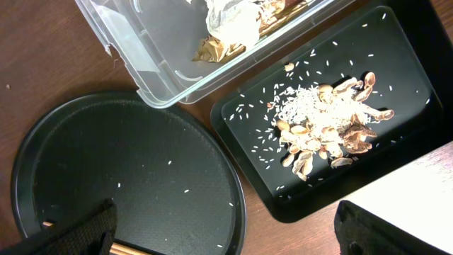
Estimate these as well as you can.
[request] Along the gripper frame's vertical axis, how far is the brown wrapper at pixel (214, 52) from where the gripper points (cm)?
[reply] 3.7 centimeters up
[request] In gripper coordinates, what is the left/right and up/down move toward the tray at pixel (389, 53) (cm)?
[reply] 20.8 centimeters right / 3.6 centimeters up
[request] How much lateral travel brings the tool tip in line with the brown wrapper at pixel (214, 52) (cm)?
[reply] 1.3 centimeters left
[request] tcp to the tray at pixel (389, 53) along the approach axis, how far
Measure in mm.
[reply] 231 millimeters
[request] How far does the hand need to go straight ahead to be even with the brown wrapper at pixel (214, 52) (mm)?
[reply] 223 millimeters
